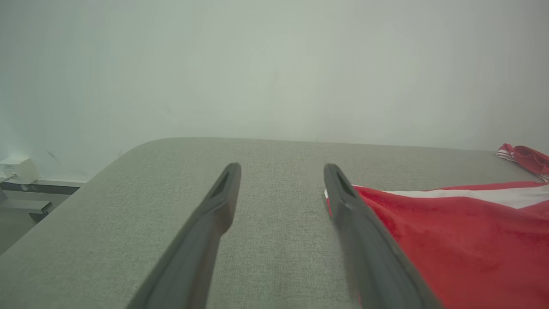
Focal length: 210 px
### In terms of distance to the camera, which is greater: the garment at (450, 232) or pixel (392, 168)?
Pixel (392, 168) is more distant.

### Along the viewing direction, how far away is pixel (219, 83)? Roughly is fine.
The depth is 60 centimetres.

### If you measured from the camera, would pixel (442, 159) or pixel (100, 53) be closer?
Pixel (442, 159) sits closer.

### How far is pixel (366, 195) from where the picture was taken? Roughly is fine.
Around 26 centimetres.

